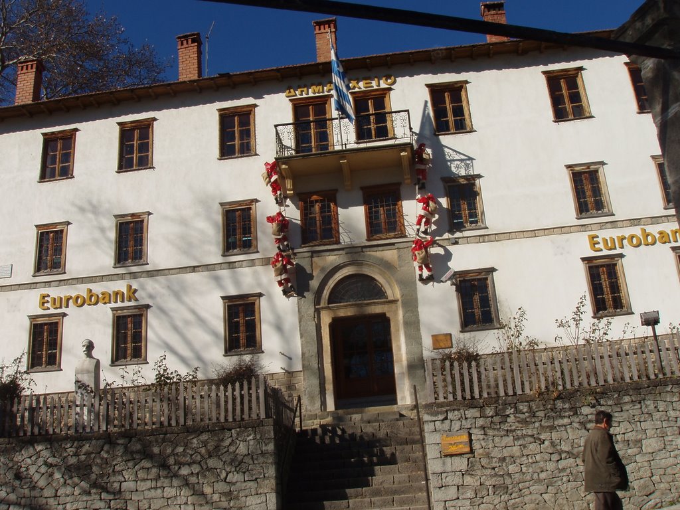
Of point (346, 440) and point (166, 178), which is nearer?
point (346, 440)

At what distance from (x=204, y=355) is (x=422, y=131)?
9.11 metres

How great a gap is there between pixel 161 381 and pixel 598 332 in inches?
460

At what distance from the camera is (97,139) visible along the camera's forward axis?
20328 millimetres

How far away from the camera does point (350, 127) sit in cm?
1912

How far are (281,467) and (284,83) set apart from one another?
12166 millimetres

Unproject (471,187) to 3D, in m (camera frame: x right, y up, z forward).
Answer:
(3.81, 1.96, 18.59)

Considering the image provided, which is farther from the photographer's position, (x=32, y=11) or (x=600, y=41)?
(x=32, y=11)

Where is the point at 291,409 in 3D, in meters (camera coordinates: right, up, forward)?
(-1.11, -3.55, 14.70)

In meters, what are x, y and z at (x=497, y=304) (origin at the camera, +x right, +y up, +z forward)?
(4.30, -1.35, 17.45)

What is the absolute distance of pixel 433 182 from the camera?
61.1ft

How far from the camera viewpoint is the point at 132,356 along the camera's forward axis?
59.8 ft

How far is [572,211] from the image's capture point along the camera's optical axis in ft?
59.2

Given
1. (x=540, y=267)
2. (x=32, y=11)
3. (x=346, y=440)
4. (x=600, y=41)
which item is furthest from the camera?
(x=32, y=11)

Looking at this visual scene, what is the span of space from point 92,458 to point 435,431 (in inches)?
251

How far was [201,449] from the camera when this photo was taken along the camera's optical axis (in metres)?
11.8

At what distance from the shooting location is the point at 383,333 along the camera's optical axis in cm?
1834

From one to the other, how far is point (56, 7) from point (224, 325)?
17.3 metres

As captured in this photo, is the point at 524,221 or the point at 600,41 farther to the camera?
the point at 524,221

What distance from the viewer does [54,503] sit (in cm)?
1180

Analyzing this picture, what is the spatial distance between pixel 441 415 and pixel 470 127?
33.9 feet

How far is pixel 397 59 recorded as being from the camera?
765 inches

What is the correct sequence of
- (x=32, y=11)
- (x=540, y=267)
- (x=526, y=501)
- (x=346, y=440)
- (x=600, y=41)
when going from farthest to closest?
(x=32, y=11) > (x=540, y=267) > (x=346, y=440) > (x=526, y=501) > (x=600, y=41)
